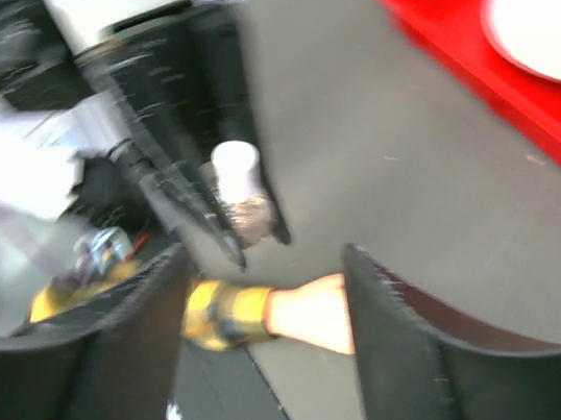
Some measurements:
For horizontal centring in the image, the white plate at [546, 4] has to move to the left.
Pushing the white plate at [546, 4] to the white cylindrical cap at [234, 158] moves it, in depth from the camera, closer
If the robot picked up the white plate at [546, 4], it would carry it to the white cylindrical cap at [234, 158] by moving it to the left in the frame.
Looking at the image, the white plate at [546, 4] is positioned relative to the white cylindrical cap at [234, 158] in this vertical direction: up.
